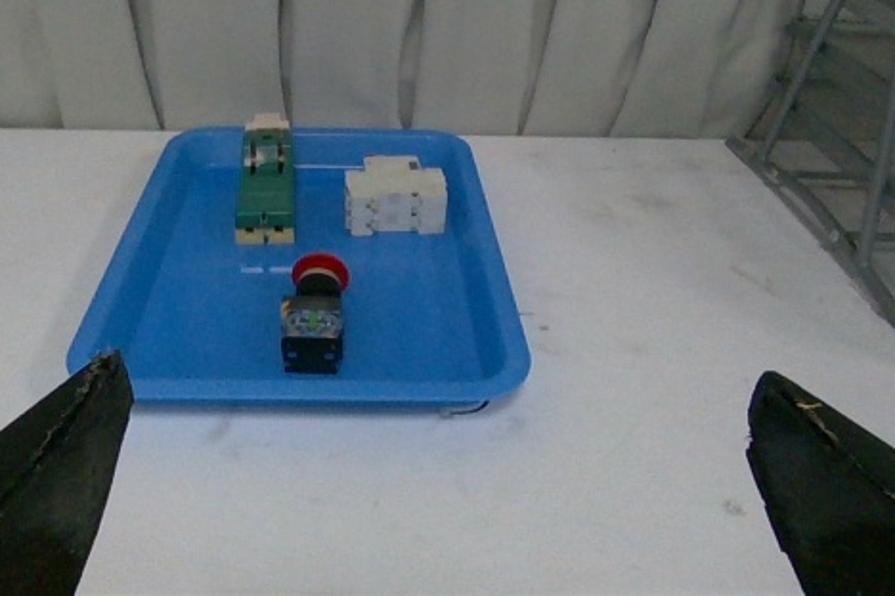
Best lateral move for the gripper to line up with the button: left.
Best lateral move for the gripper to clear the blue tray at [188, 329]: right.
